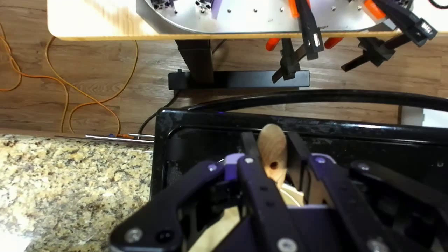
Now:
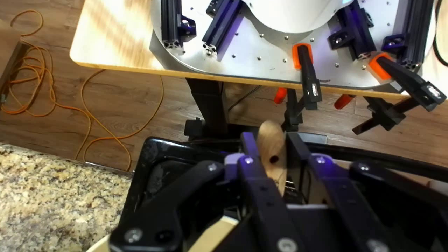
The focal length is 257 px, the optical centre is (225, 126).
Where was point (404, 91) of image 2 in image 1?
[398, 29]
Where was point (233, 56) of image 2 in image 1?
[228, 10]
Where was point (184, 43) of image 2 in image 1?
[175, 2]
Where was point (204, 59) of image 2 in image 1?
[199, 17]
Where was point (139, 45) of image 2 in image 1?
[124, 9]
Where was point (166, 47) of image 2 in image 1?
[155, 8]
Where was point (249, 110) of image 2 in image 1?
[231, 54]
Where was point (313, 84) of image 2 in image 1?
[315, 33]
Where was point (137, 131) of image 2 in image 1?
[118, 91]
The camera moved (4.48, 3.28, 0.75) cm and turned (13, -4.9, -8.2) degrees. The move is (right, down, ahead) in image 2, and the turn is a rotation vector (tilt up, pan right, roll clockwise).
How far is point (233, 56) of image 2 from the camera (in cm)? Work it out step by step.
In image 1: (228, 10)
Lens distortion: small
Without the rotation = (228, 10) rotated by (-13, 4.9, 8.2) degrees = (261, 77)
Disparity in x = 261 - 233 = 28 px
Pixels from centre = 261 - 225 = 36 px
Depth = (focal length * move right - pixels from centre * move ahead) / disparity = (257 * 4.48 - 36 * 0.75) / 28 = (1151.36 - 27) / 28 = 1124.36 / 28 = 40.2 cm
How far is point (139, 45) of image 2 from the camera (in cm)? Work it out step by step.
In image 1: (124, 9)
Lens distortion: small
Without the rotation = (124, 9) rotated by (-13, 4.9, 8.2) degrees = (167, 66)
Disparity in x = 167 - 139 = 28 px
Pixels from centre = 167 - 225 = -58 px
Depth = (focal length * move right - pixels from centre * move ahead) / disparity = (257 * 4.48 - (-58) * 0.75) / 28 = (1151.36 - (-43.5)) / 28 = 1194.86 / 28 = 42.7 cm
